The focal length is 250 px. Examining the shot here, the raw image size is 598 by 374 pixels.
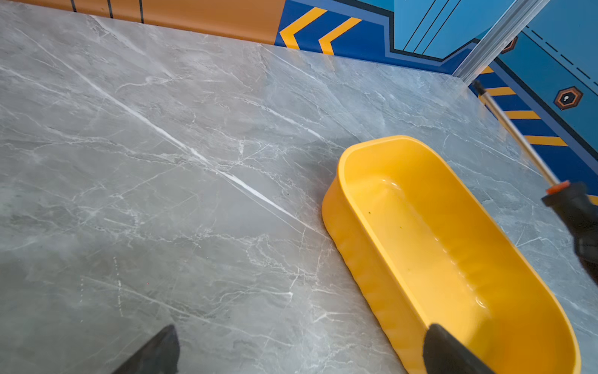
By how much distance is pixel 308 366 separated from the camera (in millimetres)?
190

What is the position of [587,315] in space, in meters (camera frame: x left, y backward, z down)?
(-0.410, -0.341, 0.170)

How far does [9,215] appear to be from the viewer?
0.182 metres

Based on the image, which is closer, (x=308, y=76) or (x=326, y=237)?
(x=326, y=237)

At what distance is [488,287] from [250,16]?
490 mm

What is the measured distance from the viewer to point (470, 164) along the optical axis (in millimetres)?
456

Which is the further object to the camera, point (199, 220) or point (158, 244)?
point (199, 220)

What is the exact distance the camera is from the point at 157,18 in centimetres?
38.4

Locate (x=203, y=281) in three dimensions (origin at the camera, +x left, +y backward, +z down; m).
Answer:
(0.075, -0.199, 0.070)

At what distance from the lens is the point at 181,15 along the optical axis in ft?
1.284

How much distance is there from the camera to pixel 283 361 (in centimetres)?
18.7

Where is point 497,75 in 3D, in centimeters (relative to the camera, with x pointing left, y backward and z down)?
(-56.0, -70.7, -29.3)

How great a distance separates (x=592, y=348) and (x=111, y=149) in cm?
59.7

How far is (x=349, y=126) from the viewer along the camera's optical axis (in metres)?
0.385

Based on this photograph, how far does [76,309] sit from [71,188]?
0.090 metres

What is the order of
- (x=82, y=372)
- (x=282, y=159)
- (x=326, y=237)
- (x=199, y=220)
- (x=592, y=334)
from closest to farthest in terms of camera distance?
(x=82, y=372), (x=199, y=220), (x=326, y=237), (x=282, y=159), (x=592, y=334)

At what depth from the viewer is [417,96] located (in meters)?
0.533

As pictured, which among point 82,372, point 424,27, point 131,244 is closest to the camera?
point 82,372

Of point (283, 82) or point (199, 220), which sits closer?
point (199, 220)

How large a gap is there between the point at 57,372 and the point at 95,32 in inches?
12.86

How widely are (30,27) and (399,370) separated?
485 mm

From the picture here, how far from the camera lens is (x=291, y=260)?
23.4 cm
